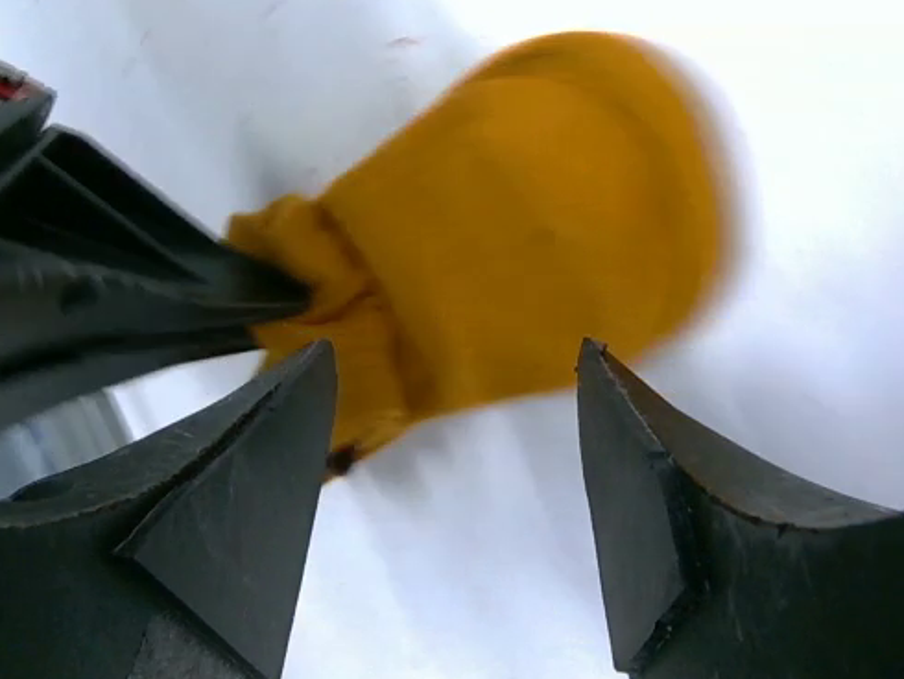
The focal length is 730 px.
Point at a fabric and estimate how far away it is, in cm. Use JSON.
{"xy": [545, 211], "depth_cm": 18.1}
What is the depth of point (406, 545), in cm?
25.1
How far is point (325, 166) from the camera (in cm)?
22.8
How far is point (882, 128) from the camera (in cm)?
14.6
